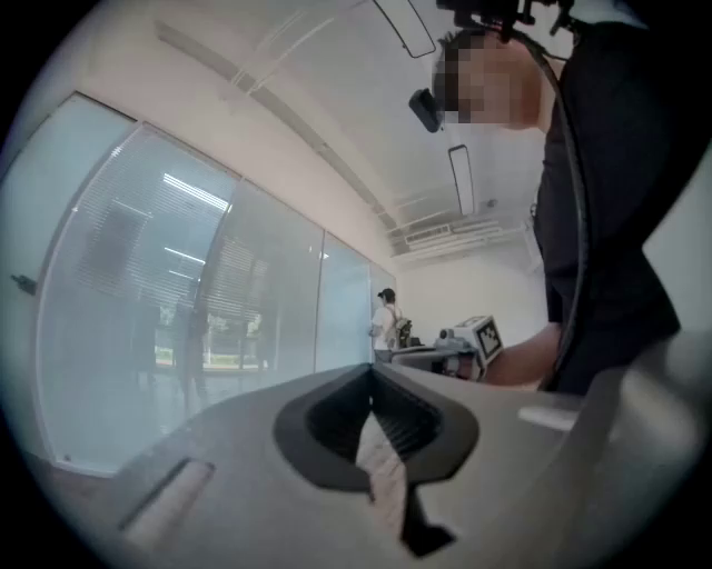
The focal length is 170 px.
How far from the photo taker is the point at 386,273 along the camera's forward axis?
310.6 centimetres

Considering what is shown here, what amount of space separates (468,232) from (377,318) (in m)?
2.294

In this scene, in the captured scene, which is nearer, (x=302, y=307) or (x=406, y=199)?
(x=302, y=307)

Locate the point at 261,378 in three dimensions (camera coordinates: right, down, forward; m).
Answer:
(-0.721, 0.710, 1.026)

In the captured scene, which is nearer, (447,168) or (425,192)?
(447,168)

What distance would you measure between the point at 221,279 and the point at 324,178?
181.6cm

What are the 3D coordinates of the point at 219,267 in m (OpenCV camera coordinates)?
(-0.949, -0.097, 0.936)

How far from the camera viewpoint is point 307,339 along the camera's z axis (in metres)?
1.441

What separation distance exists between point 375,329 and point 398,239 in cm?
238.2

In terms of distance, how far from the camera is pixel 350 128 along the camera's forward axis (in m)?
1.628

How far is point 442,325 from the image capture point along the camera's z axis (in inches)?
115.63

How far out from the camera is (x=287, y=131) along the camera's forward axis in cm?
154.7

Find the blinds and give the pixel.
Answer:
(168, 278)

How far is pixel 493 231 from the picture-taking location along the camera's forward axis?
7.978ft

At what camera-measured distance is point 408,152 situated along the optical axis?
6.268ft

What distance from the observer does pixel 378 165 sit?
2140 millimetres

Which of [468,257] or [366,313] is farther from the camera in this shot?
[468,257]

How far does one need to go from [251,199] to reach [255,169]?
32.3 centimetres
